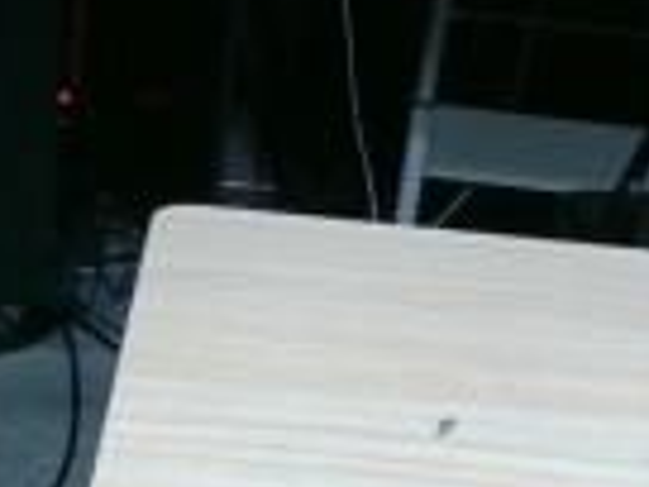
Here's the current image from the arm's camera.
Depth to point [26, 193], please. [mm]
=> I'd estimate 1642 mm.
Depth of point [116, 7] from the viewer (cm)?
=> The camera is 207.9 cm from point [116, 7].
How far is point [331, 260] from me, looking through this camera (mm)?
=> Approximately 490 mm.
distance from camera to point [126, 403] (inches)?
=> 13.1 in or so.
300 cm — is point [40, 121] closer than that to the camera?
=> Yes.
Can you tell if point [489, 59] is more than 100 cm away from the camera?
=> Yes.
